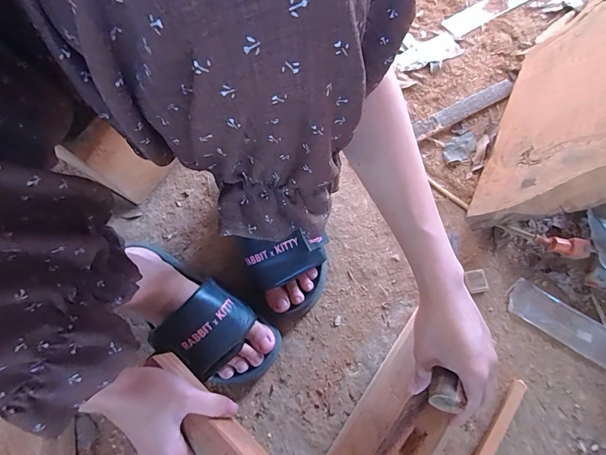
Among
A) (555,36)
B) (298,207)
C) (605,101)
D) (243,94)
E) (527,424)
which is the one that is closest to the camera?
(243,94)

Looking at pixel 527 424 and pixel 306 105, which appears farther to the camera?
pixel 527 424

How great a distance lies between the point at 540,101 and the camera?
54.3 cm

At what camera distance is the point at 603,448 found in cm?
43.1

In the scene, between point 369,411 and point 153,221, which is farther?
point 153,221

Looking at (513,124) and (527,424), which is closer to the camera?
(527,424)

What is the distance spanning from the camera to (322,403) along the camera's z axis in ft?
1.55

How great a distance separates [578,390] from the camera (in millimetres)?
455

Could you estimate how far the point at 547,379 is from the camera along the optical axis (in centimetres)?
46.4

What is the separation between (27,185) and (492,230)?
0.56 m

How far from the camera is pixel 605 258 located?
1.608 ft

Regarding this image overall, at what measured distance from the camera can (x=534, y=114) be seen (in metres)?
0.54

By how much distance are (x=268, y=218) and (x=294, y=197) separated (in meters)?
0.02

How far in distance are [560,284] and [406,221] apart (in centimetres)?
35.3

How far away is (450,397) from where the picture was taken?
312 mm

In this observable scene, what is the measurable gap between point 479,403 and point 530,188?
278 millimetres

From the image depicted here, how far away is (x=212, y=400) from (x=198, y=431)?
0.03m

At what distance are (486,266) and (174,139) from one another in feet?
1.60

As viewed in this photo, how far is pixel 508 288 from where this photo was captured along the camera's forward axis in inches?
20.14

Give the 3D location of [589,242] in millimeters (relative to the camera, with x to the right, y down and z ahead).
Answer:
(426, 23, 493)

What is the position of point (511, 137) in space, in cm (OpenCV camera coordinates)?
(33.9, -14.7, 55.4)

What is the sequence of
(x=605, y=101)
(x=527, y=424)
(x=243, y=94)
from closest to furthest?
(x=243, y=94), (x=605, y=101), (x=527, y=424)

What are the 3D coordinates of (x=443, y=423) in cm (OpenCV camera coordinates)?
(14.3, 19.9, 35.3)
